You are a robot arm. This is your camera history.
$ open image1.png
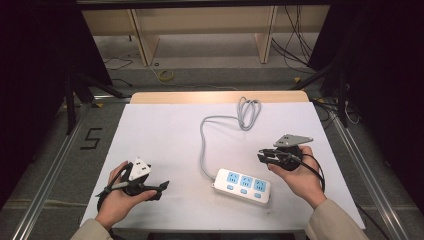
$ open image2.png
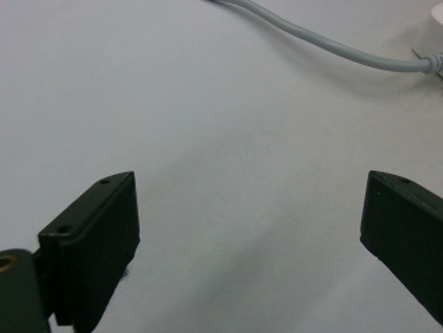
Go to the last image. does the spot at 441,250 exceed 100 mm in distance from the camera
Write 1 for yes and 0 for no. 0
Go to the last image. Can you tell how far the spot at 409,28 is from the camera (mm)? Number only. 230
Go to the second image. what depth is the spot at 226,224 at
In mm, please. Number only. 166
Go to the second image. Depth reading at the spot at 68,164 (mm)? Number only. 199
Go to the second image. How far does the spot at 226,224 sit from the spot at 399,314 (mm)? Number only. 92
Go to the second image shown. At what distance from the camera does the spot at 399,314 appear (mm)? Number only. 134
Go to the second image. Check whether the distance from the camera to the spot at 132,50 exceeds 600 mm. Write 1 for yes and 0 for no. 0
